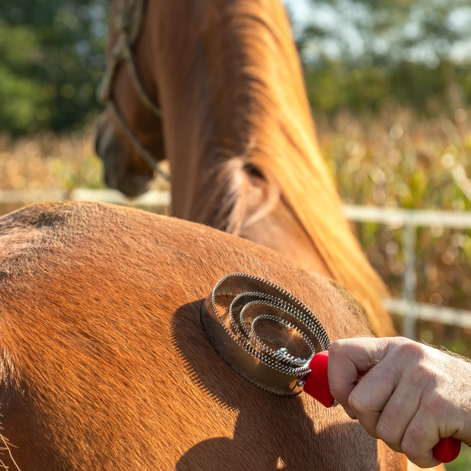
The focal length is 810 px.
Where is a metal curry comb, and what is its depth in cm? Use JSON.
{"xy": [277, 341], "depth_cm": 58.6}
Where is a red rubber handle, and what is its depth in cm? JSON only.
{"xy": [328, 400], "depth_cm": 55.6}
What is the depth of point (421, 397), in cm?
50.6
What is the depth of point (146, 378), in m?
0.524
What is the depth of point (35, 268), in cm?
56.4
